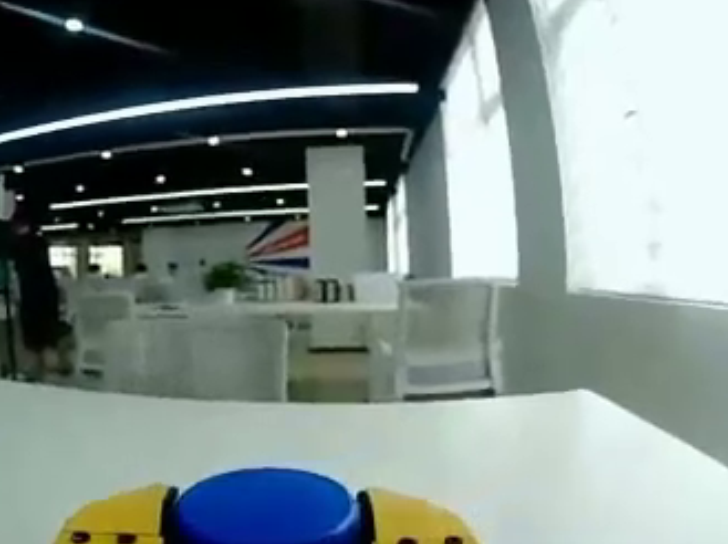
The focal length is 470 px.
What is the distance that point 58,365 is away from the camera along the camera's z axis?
357.2 cm

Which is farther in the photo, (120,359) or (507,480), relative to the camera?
(120,359)

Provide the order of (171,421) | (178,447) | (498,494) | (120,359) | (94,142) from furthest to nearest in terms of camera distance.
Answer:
(94,142), (120,359), (171,421), (178,447), (498,494)

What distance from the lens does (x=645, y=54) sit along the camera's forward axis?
1.24 metres

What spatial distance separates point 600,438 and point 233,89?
3934mm

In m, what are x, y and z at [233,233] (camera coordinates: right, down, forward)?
(-1.297, -0.389, 4.528)

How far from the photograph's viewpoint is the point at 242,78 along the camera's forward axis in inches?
149.21

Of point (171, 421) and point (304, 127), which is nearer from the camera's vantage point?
point (171, 421)

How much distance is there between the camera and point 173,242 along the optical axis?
4409 millimetres

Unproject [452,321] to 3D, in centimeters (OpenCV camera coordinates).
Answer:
(38.7, 21.3, 199.6)

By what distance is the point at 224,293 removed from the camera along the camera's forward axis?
145.70 inches

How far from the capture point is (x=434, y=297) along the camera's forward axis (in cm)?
197.6

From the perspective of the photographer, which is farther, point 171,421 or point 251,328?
point 251,328

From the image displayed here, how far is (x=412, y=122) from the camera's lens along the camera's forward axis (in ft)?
15.04

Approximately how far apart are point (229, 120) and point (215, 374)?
3.93m

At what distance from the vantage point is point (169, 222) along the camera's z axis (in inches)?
175.21

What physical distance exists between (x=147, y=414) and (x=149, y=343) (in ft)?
0.87

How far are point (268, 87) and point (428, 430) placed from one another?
3.73 m

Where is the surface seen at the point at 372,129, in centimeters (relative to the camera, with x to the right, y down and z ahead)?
(12.2, -143.4, 458.1)

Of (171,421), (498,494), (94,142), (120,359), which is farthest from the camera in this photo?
(94,142)

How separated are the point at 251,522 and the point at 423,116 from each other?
4830 millimetres

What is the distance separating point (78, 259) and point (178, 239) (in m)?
1.10

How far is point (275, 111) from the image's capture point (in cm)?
439.1
